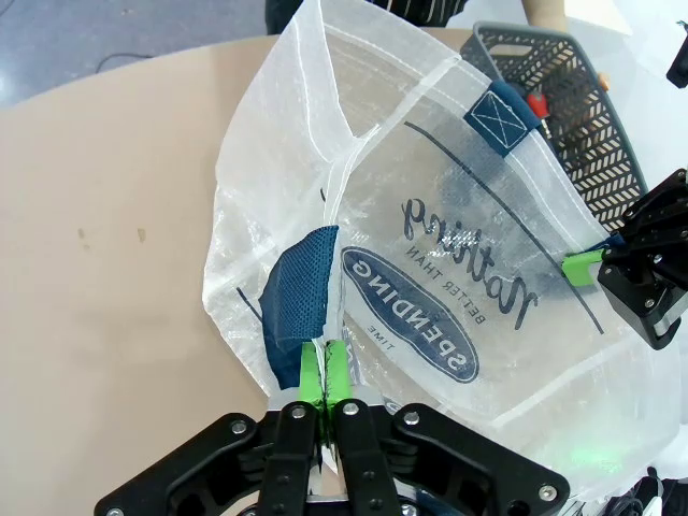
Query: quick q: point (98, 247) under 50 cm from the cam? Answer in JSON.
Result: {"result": true}
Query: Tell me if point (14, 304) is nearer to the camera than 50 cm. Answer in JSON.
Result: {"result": true}
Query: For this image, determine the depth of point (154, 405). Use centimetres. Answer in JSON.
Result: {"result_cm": 29.9}
